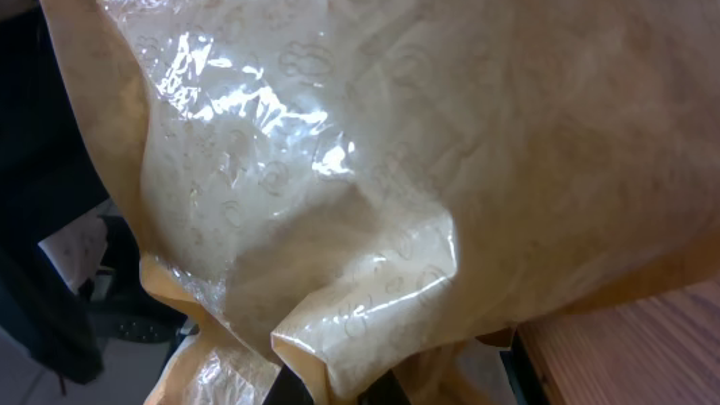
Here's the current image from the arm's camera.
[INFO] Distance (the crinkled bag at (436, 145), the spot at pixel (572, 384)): 40.9 cm.
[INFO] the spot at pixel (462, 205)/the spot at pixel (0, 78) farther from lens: The spot at pixel (0, 78).
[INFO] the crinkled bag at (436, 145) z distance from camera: 8.3 cm.
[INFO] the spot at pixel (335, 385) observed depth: 7.8 cm.
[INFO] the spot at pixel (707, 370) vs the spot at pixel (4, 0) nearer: The spot at pixel (4, 0).
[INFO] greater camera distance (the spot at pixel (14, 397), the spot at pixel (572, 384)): The spot at pixel (14, 397).
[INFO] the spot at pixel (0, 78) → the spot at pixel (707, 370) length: 39.0 cm.
